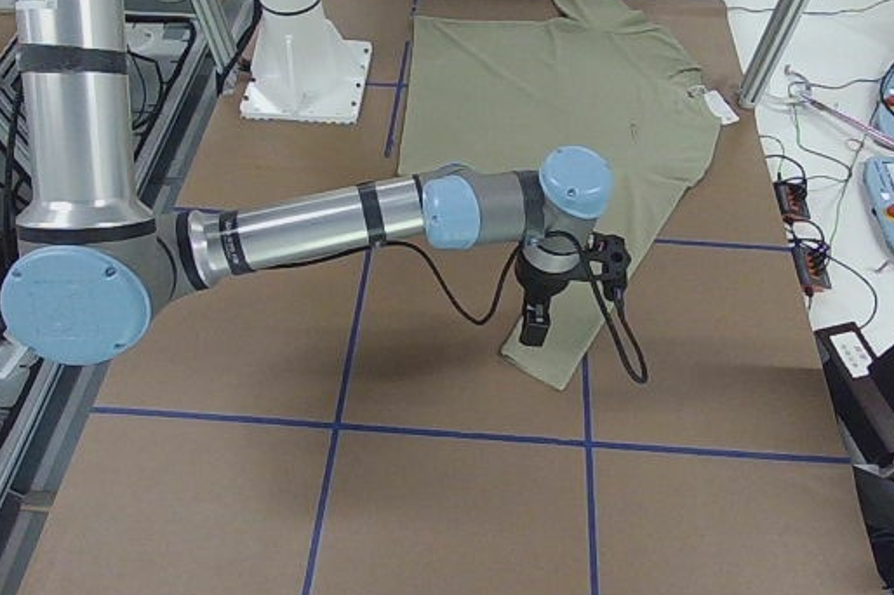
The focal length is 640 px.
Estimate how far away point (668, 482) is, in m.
0.971
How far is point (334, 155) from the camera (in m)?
1.349
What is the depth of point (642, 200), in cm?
128.0
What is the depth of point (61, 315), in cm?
56.7
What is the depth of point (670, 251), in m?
1.217
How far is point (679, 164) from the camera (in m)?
1.323
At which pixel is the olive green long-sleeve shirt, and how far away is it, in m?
(604, 75), 1.500 m
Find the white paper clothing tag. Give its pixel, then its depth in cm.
(717, 103), 144.0 cm
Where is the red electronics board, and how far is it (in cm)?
(790, 195), 137.6 cm
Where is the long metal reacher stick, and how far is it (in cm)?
(800, 87), 162.5 cm
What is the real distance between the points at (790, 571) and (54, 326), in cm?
96.8
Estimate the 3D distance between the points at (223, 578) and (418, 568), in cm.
27.1
